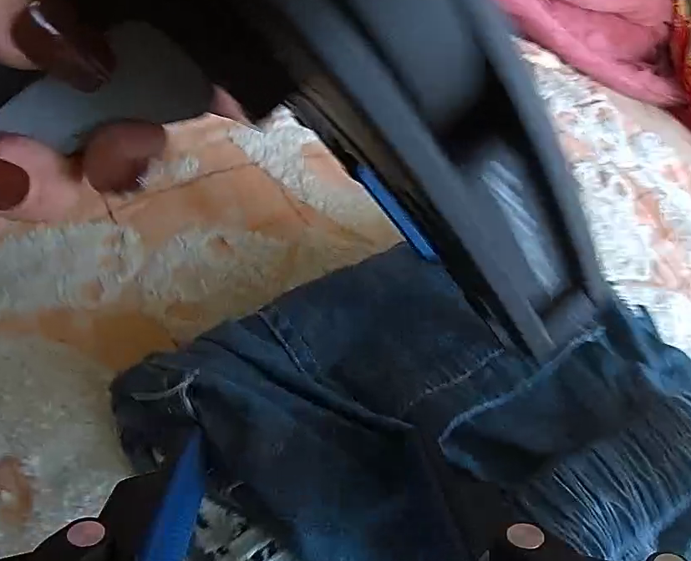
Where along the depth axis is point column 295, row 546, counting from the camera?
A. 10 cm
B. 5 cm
A

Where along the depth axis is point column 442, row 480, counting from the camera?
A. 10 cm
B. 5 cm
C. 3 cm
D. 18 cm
A

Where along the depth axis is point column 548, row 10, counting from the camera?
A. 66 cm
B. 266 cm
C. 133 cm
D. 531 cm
A

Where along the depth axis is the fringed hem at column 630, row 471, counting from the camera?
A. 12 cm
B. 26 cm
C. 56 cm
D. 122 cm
A

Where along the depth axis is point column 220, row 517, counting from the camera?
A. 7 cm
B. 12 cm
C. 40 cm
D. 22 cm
B

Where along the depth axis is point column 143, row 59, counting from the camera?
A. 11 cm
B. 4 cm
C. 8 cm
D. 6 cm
C

